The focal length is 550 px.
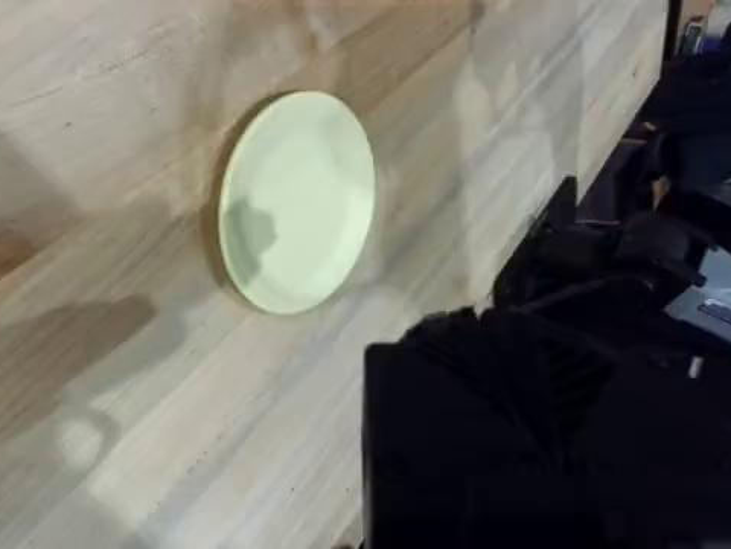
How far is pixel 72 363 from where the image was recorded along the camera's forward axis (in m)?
0.214

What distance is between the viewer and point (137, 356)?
0.237m

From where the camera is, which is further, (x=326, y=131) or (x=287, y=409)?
(x=287, y=409)

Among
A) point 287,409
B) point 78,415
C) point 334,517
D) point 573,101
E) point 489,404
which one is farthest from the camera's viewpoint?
point 573,101

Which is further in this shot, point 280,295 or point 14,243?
point 280,295

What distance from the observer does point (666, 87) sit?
1.426 m

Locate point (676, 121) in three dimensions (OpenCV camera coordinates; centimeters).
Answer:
(82.0, -40.3, 148.9)

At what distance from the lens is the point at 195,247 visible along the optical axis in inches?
9.77

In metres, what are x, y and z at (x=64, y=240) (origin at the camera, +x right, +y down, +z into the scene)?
(-0.110, -0.013, 0.200)

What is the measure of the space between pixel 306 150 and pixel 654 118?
149.2 centimetres

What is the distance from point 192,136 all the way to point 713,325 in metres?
0.493

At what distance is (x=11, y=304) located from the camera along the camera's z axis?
0.190 metres

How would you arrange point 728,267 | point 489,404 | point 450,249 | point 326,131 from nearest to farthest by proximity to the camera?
point 489,404 < point 326,131 < point 450,249 < point 728,267

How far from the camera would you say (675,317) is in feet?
1.738

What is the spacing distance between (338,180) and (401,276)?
112 millimetres

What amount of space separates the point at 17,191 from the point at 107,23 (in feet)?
0.219

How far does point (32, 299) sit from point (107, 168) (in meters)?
0.055

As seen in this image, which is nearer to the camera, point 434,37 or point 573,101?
point 434,37

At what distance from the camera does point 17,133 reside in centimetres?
18.0

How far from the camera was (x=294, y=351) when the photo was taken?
324 mm

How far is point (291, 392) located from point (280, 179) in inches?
5.14

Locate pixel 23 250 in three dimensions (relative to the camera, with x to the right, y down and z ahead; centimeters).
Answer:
(-11.9, -0.8, 18.9)

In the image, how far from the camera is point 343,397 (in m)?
0.377
